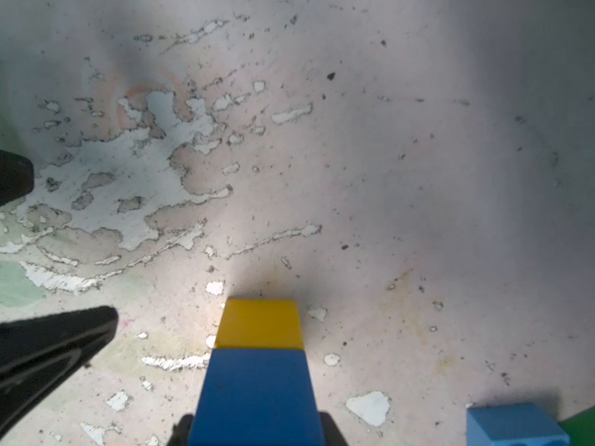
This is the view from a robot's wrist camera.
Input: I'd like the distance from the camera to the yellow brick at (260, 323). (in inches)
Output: about 4.9in
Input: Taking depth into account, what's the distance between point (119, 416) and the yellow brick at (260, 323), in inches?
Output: about 3.9in
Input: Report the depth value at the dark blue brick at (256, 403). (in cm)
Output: about 8.3cm
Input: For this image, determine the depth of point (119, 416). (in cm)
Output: about 15.1cm
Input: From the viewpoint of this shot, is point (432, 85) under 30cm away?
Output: yes
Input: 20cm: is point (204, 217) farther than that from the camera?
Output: no
